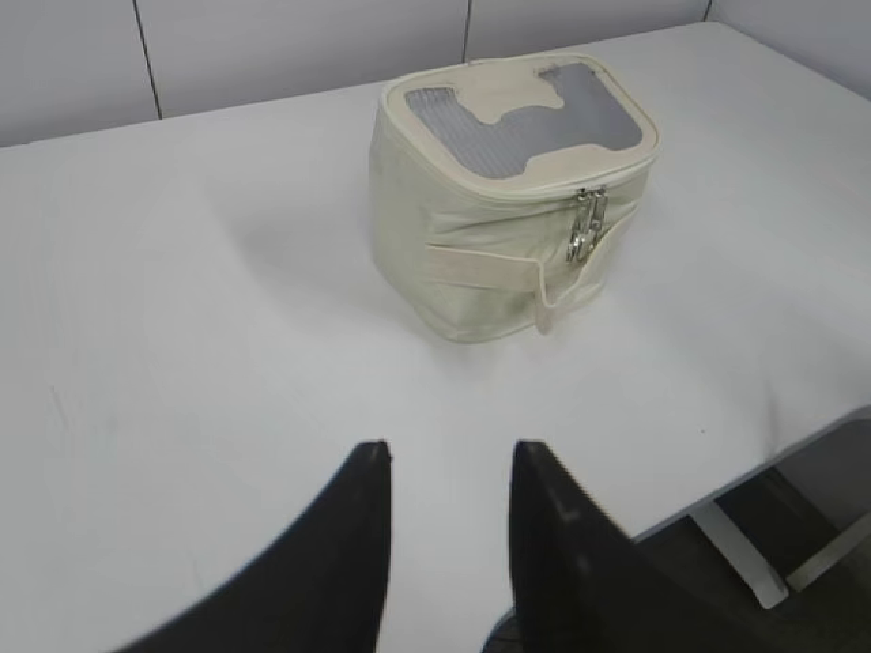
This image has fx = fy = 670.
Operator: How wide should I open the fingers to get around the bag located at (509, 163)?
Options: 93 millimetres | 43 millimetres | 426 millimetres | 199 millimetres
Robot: 199 millimetres
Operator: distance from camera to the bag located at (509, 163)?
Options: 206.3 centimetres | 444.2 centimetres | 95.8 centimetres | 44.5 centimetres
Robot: 44.5 centimetres
